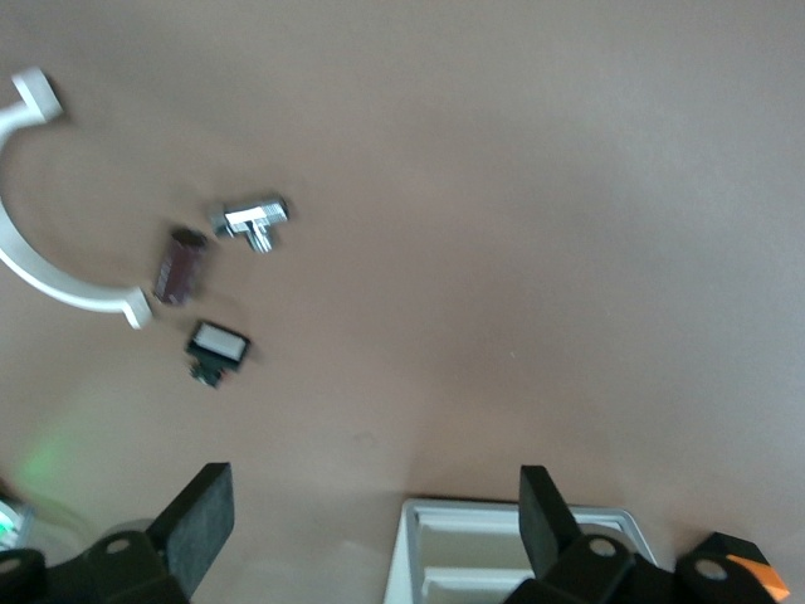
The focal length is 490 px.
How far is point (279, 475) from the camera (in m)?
0.56
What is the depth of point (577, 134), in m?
0.37
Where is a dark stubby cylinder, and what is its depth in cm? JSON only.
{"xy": [180, 264], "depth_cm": 38.8}
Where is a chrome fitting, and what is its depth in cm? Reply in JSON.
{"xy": [253, 223], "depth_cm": 37.8}
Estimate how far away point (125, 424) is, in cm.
50.9
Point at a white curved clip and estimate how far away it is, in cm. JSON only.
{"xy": [50, 269], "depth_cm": 40.9}
